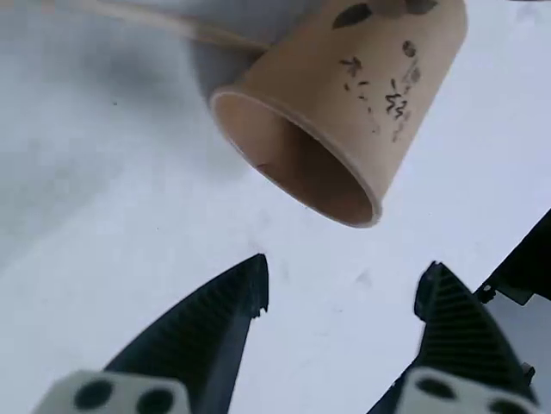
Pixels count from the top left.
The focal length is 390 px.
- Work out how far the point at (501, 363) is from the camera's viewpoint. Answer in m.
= 0.082
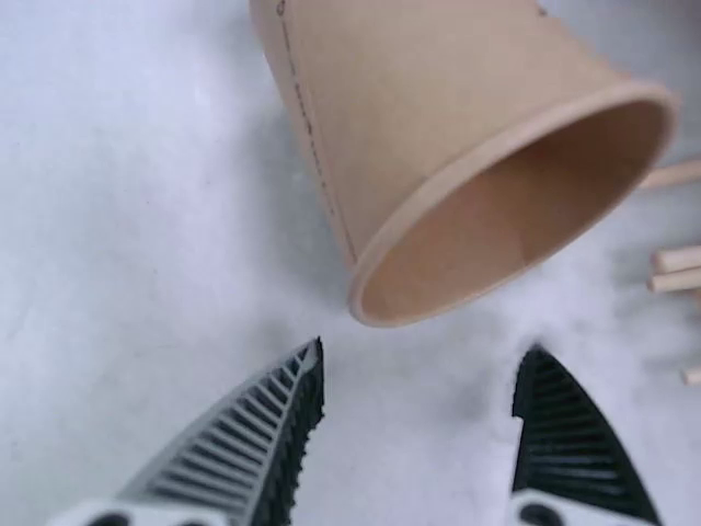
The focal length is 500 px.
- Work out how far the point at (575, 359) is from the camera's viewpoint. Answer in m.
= 0.150
